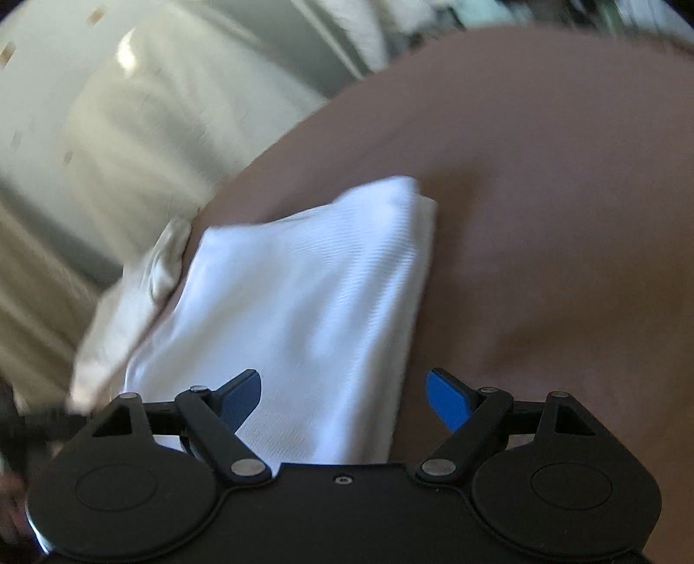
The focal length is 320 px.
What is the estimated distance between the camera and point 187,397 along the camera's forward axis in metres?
0.090

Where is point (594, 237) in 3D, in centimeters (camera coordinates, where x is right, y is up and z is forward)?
(15.2, 3.9, 14.6)

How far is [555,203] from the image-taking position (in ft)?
0.574

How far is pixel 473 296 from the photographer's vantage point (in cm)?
17.6

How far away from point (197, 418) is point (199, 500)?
1.35 inches

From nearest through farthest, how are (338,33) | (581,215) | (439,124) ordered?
(581,215) < (439,124) < (338,33)

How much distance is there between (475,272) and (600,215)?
97 mm

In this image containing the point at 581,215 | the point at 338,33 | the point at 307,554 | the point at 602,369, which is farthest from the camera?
the point at 338,33

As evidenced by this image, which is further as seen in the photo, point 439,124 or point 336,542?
point 439,124

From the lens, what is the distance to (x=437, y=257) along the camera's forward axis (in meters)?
0.209

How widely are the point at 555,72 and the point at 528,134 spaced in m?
0.179

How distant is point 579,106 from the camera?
207 millimetres

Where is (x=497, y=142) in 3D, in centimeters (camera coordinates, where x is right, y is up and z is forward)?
(14.4, 14.7, 24.3)

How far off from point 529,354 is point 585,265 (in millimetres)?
64

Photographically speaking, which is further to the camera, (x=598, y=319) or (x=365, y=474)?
(x=598, y=319)

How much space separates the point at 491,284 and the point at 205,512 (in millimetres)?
177

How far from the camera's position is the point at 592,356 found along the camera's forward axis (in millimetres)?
118

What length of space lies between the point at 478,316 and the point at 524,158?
0.152 metres

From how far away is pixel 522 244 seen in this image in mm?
175

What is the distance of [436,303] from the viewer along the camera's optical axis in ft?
0.621

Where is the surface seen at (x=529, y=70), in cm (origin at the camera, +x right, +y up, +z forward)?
(25.3, 31.0, 29.1)

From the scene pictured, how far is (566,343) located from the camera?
0.427 ft

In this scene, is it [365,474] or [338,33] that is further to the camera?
[338,33]
